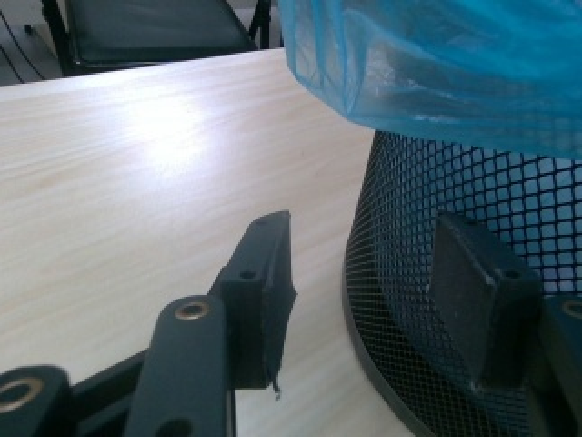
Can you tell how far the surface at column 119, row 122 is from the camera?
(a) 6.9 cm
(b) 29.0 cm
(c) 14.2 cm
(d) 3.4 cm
b
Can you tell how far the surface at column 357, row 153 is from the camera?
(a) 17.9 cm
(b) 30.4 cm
b
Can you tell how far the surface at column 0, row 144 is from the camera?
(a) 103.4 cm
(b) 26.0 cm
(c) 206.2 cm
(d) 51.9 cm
b
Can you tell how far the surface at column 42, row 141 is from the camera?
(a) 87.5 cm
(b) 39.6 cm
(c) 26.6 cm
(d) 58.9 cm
c
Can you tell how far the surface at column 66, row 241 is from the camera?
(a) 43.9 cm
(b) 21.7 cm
b
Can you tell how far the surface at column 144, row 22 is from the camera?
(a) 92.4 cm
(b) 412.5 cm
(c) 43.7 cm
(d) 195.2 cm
a
